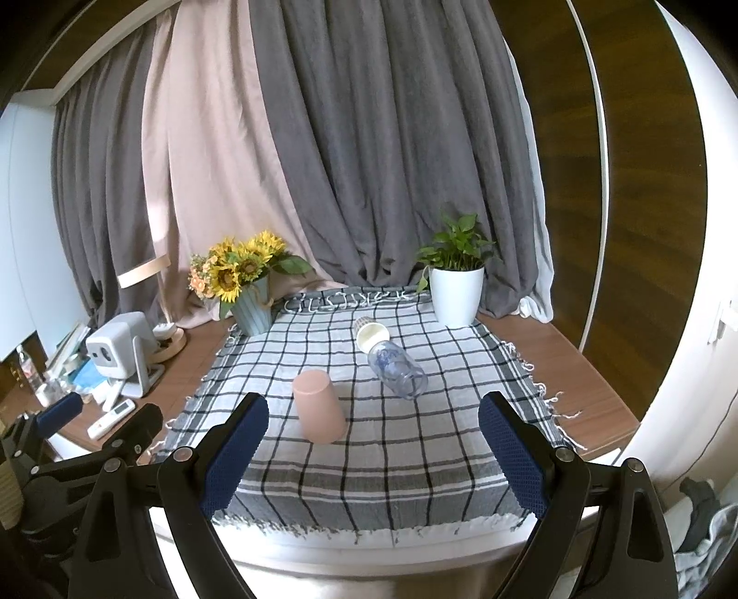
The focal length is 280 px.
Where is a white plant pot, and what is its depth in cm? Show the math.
Position in the image: (455, 292)
Edges: (431, 298), (480, 297)
Apparent size = sqrt((480 - 431)^2 + (298 - 297)^2) = 49 px
Actual size: about 12.1 cm
Depth = focal length * actual size / apparent size = 280 * 12.1 / 49 = 69.1 cm
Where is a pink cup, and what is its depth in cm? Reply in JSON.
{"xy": [316, 398], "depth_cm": 37.4}
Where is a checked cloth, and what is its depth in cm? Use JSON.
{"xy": [411, 464], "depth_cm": 35.9}
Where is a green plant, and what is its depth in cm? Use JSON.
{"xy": [462, 248], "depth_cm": 59.7}
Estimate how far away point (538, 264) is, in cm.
66.8
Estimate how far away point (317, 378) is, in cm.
39.8
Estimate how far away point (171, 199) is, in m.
0.679
